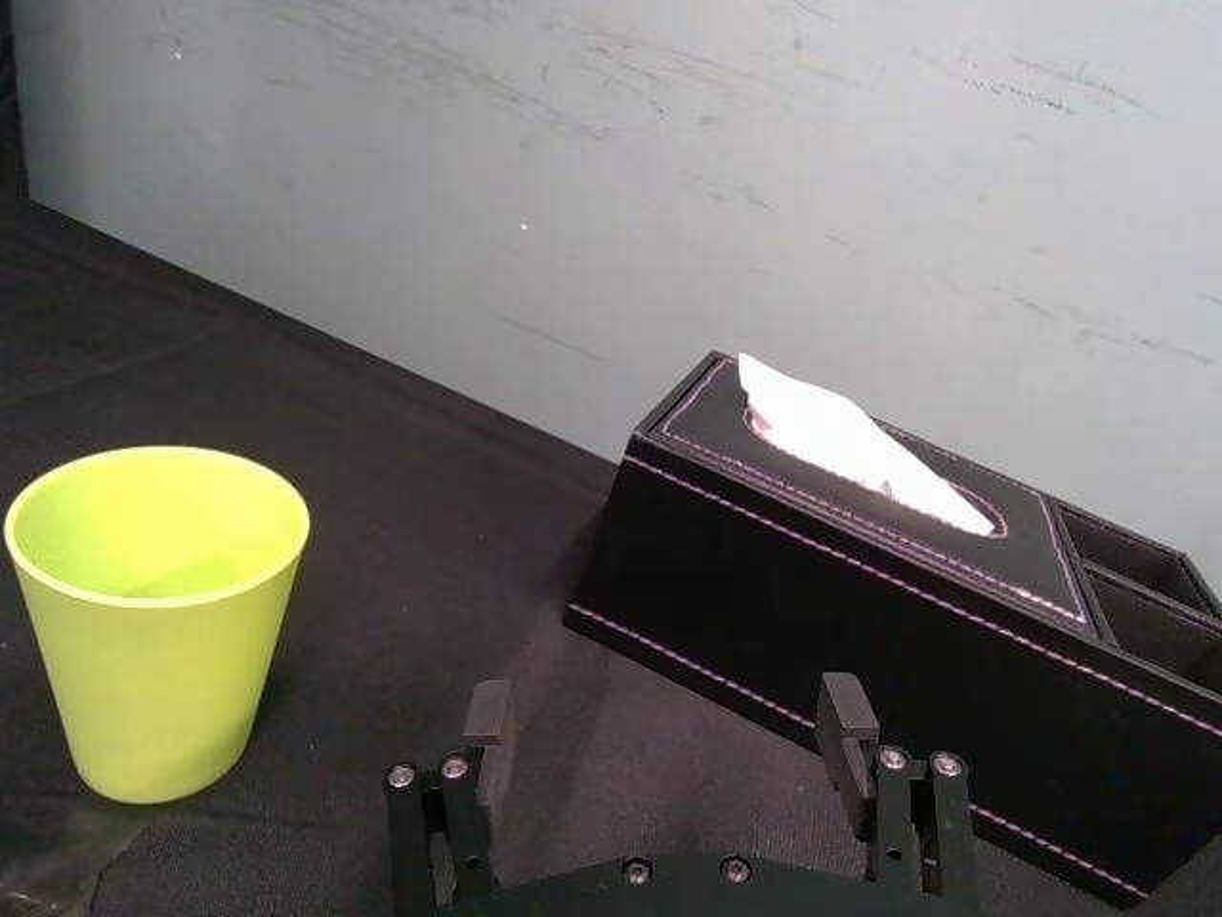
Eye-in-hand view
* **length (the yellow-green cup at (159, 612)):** 9.4 cm
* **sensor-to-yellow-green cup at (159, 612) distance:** 15.7 cm
